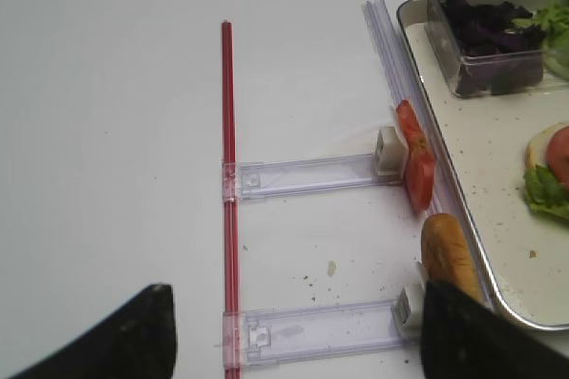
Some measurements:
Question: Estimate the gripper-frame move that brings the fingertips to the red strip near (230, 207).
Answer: left: 2.1 in / down: 2.9 in / forward: 10.4 in

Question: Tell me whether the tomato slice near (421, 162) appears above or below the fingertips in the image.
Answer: above

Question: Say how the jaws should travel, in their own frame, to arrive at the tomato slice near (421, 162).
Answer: right: 3.7 in / down: 1.0 in / forward: 9.1 in

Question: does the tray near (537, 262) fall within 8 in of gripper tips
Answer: no

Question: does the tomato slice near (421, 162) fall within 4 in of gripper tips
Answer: no

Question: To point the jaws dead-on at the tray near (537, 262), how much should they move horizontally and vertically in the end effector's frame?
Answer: right: 7.2 in / down: 3.8 in

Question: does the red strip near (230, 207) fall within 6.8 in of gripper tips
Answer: no

